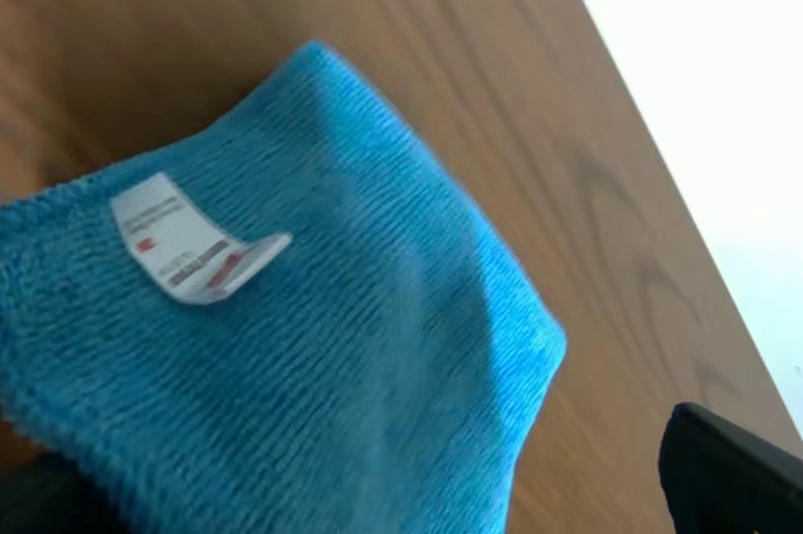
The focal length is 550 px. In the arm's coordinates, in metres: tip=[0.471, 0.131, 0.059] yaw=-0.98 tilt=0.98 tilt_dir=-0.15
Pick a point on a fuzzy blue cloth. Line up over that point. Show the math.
Fuzzy blue cloth: pixel (362, 333)
Spot straight below the gripper: (305, 419)
Offset right in the picture ≈ 0.021 m
Offset up in the picture ≈ 0.019 m
Picture right, in the arm's axes = (cos(yaw), sin(yaw)) = (cos(-0.98), sin(-0.98)) = (0.557, -0.830)
Picture up, in the arm's axes = (-sin(yaw), cos(yaw)) = (0.830, 0.557)
Move = offset right × picture right + offset up × picture up = 0.021 × (0.557, -0.830) + 0.019 × (0.830, 0.557) = (0.027, -0.007) m
Goal = tip + move = (0.471, 0.131) + (0.027, -0.007) = (0.498, 0.124) m
Distance to move = √(0.027² + (-0.007)²) = 0.028 m
Lined up before moving (within 0.02 m)? 0.028 ≥ 0.02, so no
